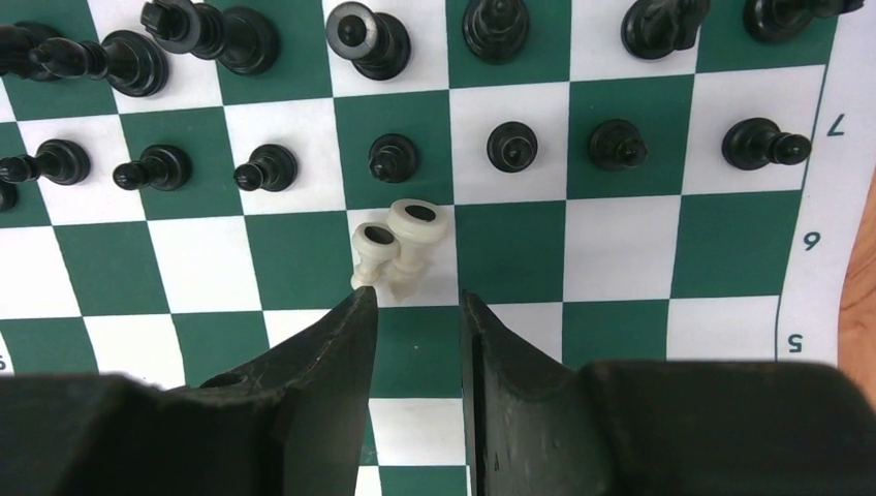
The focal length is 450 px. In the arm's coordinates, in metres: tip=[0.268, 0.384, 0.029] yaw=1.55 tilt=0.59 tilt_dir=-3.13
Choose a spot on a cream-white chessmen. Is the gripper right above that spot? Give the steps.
Cream-white chessmen: at (417, 221)
Going straight down, the gripper lands at: (417, 289)
Error right in the image ≈ 0.002 m
Error up in the image ≈ 0.028 m
Image right, in the arm's axes = (cos(yaw), sin(yaw)) = (cos(1.55), sin(1.55)) = (0.021, 1.000)
Image up, in the arm's axes = (-sin(yaw), cos(yaw)) = (-1.000, 0.021)
Move = error right × image right + error up × image up = 0.002 × (0.021, 1.000) + 0.028 × (-1.000, 0.021) = (-0.028, 0.003) m
Target = tip + move = (0.268, 0.384) + (-0.028, 0.003) = (0.240, 0.387) m
Length of the move = √((-0.028)² + 0.003²) = 0.028 m
Lined up (within 0.02 m)? 0.028 ≥ 0.02, so no
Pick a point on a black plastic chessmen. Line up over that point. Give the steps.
Black plastic chessmen: at (229, 35)
Going straight down, the gripper lands at: (417, 289)
Error right in the image ≈ -0.049 m
Error up in the image ≈ 0.081 m
Image right, in the arm's axes = (cos(yaw), sin(yaw)) = (cos(1.55), sin(1.55)) = (0.021, 1.000)
Image up, in the arm's axes = (-sin(yaw), cos(yaw)) = (-1.000, 0.021)
Move = error right × image right + error up × image up = -0.049 × (0.021, 1.000) + 0.081 × (-1.000, 0.021) = (-0.082, -0.047) m
Target = tip + move = (0.268, 0.384) + (-0.082, -0.047) = (0.186, 0.337) m
Length of the move = √((-0.082)² + (-0.047)²) = 0.095 m
Lined up to begin with (within 0.02 m)? 0.095 ≥ 0.02, so no
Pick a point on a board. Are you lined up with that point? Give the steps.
Board: at (674, 260)
Going straight down, the gripper lands at: (417, 289)
Error right in the image ≈ 0.088 m
Error up in the image ≈ 0.011 m
Image right, in the arm's axes = (cos(yaw), sin(yaw)) = (cos(1.55), sin(1.55)) = (0.021, 1.000)
Image up, in the arm's axes = (-sin(yaw), cos(yaw)) = (-1.000, 0.021)
Move = error right × image right + error up × image up = 0.088 × (0.021, 1.000) + 0.011 × (-1.000, 0.021) = (-0.009, 0.088) m
Target = tip + move = (0.268, 0.384) + (-0.009, 0.088) = (0.259, 0.472) m
Length of the move = √((-0.009)² + 0.088²) = 0.088 m
Lined up (within 0.02 m)? 0.088 ≥ 0.02, so no
